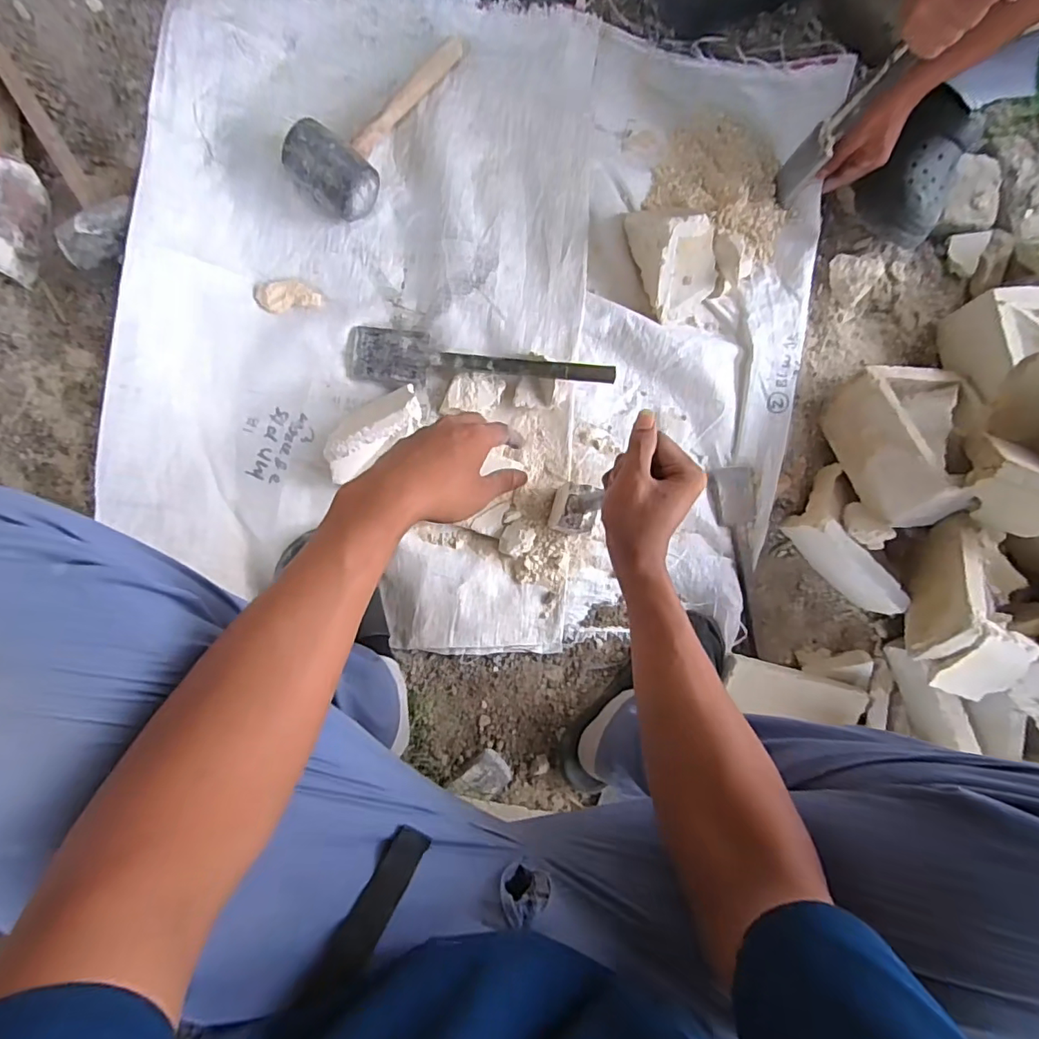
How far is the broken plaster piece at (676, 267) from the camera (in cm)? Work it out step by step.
Edges: (668, 212), (668, 323)
True size ~ 14.6 cm
Apparent size = 323 - 212 = 111 px
Focal length ~ 530 px
Depth = focal length * true size / apparent size = 530 * 14.6 / 111 = 69.7 cm
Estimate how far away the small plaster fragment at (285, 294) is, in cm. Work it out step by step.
Edges: (255, 301), (320, 292)
True size ~ 8.0 cm
Apparent size = sqrt((320 - 255)**2 + (301 - 292)**2) = 66 px
Depth = focal length * true size / apparent size = 530 * 8.0 / 66 = 64.2 cm
